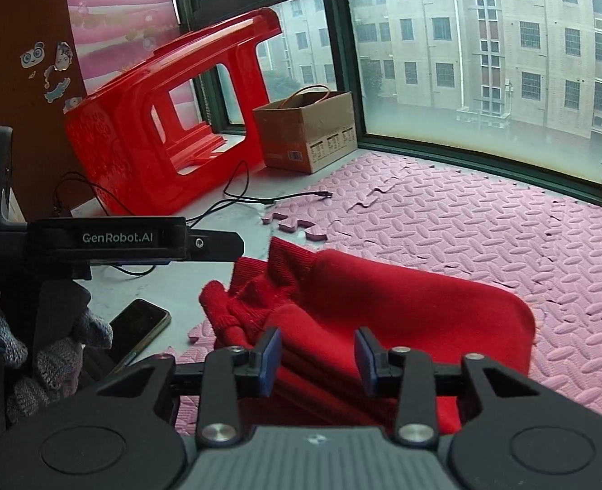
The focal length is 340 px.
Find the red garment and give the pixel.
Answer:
(376, 302)

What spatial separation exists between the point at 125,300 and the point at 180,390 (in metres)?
0.408

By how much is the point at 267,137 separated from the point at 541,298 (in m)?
0.616

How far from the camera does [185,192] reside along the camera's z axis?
65.0cm

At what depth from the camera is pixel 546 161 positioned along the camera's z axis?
50.0cm

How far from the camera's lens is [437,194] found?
50.4 cm

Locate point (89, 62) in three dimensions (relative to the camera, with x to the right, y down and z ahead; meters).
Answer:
(-0.654, -0.559, 0.767)

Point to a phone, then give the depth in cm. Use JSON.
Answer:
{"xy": [136, 333], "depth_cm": 35.1}

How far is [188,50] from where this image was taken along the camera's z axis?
562 millimetres

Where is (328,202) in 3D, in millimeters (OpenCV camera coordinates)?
(44, -69, 542)

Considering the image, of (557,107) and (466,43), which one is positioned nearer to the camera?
(557,107)

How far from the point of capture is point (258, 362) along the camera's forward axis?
94 millimetres

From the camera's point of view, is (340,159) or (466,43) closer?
(466,43)

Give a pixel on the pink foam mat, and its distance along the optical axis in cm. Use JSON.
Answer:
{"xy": [543, 257], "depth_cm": 33.8}

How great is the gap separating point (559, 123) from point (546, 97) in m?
0.054

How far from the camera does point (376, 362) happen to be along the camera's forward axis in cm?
9.4

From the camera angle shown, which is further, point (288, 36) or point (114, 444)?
point (288, 36)

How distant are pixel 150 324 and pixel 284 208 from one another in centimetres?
29.0

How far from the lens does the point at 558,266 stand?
317 mm

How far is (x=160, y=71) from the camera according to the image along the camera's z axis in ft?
1.713
